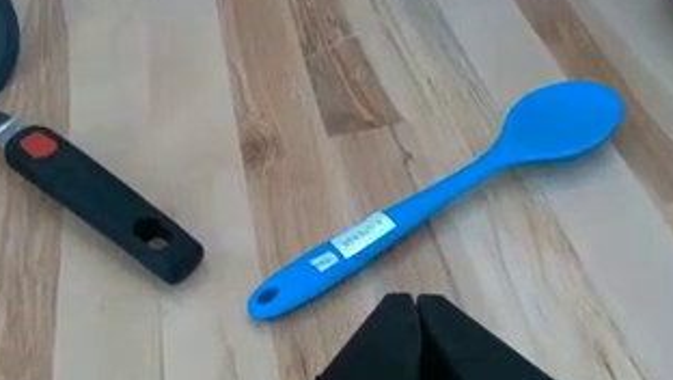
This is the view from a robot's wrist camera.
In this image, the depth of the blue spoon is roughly 13 inches.
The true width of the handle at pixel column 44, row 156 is 1 inch.
